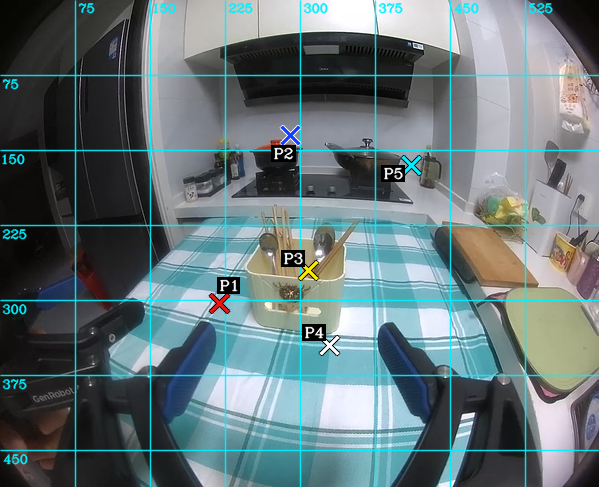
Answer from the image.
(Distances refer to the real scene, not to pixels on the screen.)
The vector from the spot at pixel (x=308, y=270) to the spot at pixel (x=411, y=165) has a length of 1106 mm.
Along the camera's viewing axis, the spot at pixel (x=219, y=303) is 475 mm out.
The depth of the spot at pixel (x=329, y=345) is 376 mm.
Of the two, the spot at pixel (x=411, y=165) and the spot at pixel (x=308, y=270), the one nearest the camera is the spot at pixel (x=308, y=270).
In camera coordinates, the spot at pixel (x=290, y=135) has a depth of 1193 mm.
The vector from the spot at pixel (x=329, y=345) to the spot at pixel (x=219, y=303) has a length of 250 mm.
